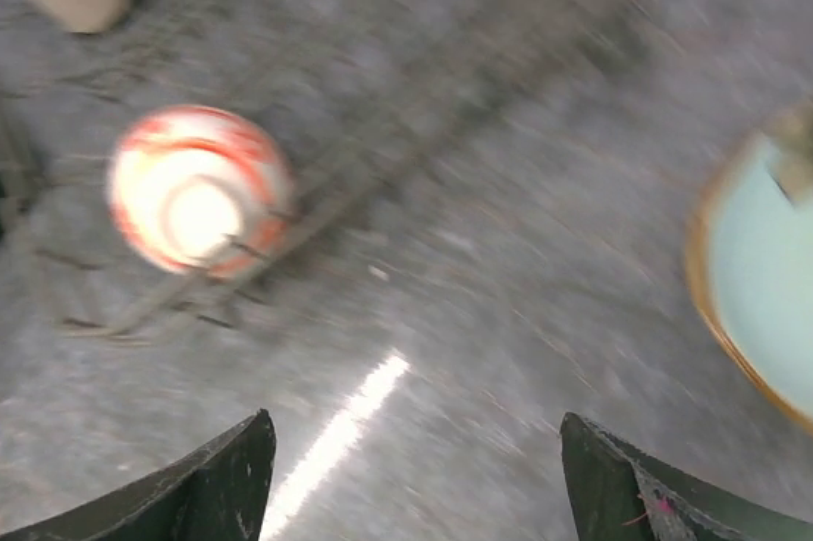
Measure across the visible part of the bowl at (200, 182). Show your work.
Real size ≈ 10.0 cm
Edge pixels: (190, 268), (210, 107)
Apparent size = √((210 − 190)² + (268 − 107)²) = 162 px
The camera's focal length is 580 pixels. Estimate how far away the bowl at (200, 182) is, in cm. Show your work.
Distance from the camera = focal length × real size / apparent size = 580 × 10.0 / 162 = 35.8 cm
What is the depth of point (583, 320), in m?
0.354
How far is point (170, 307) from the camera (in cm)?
43.2
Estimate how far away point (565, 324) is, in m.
0.356
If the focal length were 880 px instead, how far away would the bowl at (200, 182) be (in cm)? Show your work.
Distance from the camera = focal length × real size / apparent size = 880 × 10.0 / 162 = 54.3 cm
